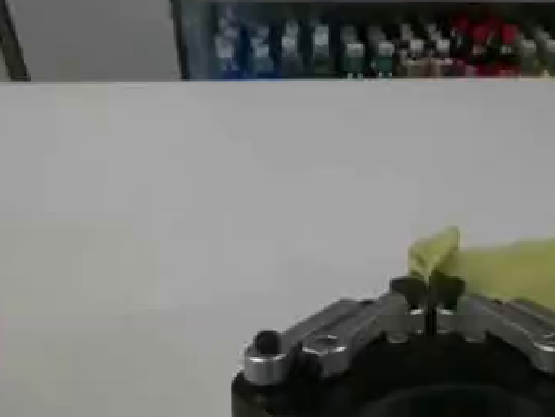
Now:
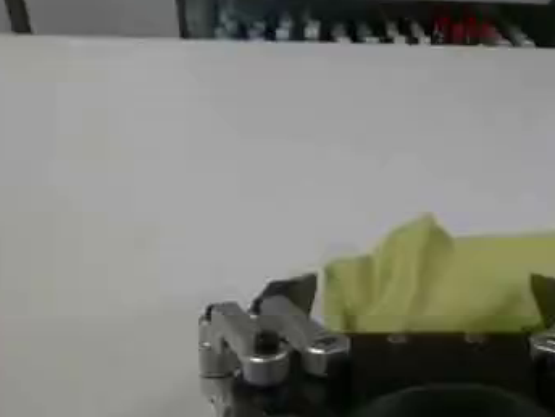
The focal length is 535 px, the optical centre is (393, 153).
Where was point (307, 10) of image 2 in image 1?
[314, 13]
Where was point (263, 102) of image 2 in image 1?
[287, 178]
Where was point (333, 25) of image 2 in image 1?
[342, 28]
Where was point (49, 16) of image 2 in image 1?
[36, 23]
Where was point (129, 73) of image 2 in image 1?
[116, 137]
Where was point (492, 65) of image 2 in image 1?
out of view
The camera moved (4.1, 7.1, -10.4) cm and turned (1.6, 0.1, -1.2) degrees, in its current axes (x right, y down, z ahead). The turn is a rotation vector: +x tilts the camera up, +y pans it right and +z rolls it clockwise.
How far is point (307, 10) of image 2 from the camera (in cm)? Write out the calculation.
In image 1: (314, 13)
Lens distortion: small
Corrected for the turn = (314, 13) rotated by (-1.6, -0.1, 1.2) degrees = (316, 27)
Disparity in y = 27 - 10 = 17 px
Pixels from centre = 27 - 153 = -126 px
Depth = (focal length × move down - pixels from centre × move ahead) / disparity = (535 × 7.1 - (-126) × (-10.4)) / 17 = (3798.5 - 1310.4) / 17 = 2488.1 / 17 = 146.4 cm
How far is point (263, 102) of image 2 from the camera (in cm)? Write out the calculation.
In image 1: (287, 178)
Lens distortion: small
Corrected for the turn = (287, 178) rotated by (-1.6, -0.1, 1.2) degrees = (285, 191)
Disparity in y = 191 - 102 = 89 px
Pixels from centre = 191 - 153 = 38 px
Depth = (focal length × move down - pixels from centre × move ahead) / disparity = (535 × 7.1 - 38 × (-10.4)) / 89 = (3798.5 - (-395.2)) / 89 = 4193.7 / 89 = 47.1 cm
